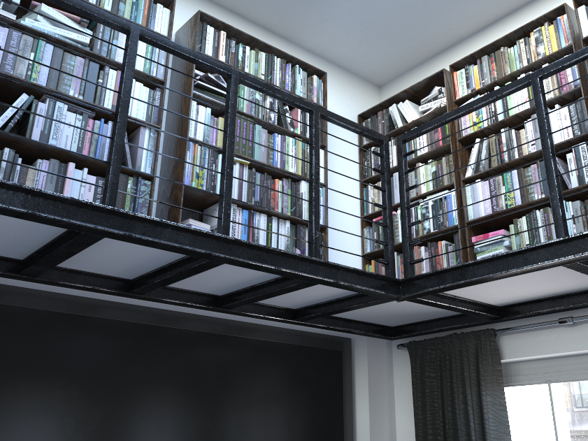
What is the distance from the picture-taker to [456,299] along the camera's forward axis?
3.50m

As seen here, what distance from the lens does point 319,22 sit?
14.3 ft

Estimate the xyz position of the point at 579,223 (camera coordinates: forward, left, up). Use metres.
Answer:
(3.23, -1.51, -0.02)

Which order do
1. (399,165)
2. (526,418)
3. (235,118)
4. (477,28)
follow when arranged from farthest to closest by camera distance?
(477,28), (526,418), (399,165), (235,118)

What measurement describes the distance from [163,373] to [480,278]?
1.75 metres

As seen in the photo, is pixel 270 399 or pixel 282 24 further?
pixel 282 24

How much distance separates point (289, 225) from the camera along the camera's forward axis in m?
3.74

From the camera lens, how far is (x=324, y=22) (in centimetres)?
436

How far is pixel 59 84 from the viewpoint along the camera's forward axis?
9.92 ft

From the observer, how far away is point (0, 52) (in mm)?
2877

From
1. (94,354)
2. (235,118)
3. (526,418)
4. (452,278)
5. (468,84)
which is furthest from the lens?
(468,84)

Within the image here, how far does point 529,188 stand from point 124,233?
233cm

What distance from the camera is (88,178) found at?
9.88 feet

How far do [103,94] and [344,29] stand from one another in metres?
1.99

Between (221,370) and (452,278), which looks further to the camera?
(221,370)

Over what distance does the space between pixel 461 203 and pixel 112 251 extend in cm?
220

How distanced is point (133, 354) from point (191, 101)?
55.3 inches

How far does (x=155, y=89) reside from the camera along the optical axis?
339 cm

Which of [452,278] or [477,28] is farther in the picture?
[477,28]

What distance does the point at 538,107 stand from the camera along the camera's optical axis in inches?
110

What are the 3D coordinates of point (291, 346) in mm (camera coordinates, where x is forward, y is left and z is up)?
(4003, 12, -800)

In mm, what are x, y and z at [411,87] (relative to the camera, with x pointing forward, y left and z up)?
(4429, -853, 969)

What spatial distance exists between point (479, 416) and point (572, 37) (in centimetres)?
225
